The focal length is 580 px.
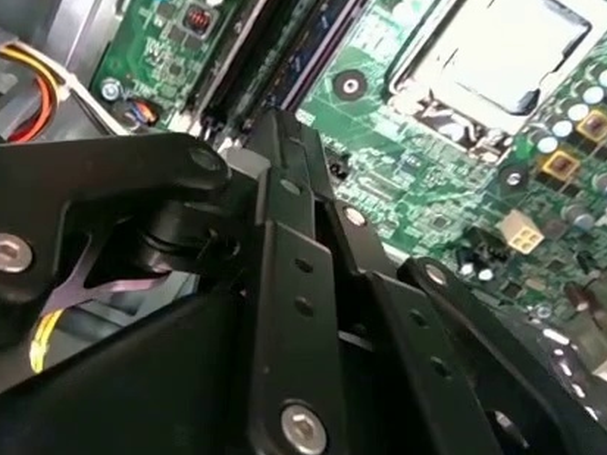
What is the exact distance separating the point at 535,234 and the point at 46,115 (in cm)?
18.3

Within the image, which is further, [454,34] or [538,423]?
[454,34]

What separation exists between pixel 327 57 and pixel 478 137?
64 mm

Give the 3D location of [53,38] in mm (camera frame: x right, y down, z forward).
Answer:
(-88, -67, 193)

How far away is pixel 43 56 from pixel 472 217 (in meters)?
0.172

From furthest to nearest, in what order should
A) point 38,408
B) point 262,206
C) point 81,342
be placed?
1. point 81,342
2. point 262,206
3. point 38,408

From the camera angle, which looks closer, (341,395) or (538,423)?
(341,395)

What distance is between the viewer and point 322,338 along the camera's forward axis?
3.23 inches

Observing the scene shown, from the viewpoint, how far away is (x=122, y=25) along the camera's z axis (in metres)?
0.189

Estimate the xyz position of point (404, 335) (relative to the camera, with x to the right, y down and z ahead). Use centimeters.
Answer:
(1.5, 1.6, 9.3)

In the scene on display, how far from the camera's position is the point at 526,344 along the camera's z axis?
27.4cm

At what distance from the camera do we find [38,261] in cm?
7.3

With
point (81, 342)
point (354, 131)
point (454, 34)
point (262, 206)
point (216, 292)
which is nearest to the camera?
point (216, 292)

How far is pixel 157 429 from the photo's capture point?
0.214 feet

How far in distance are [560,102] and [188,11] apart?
0.436 ft

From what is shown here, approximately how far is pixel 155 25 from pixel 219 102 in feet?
0.112

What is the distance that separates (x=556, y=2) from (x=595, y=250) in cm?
11.0

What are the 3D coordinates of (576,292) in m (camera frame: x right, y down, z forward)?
(0.114, 0.027, 0.260)

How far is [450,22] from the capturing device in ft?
0.629

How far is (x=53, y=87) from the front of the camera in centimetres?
17.8

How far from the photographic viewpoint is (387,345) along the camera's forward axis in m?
0.093

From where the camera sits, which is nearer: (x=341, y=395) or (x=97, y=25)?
(x=341, y=395)

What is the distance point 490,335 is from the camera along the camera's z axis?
11.7 cm
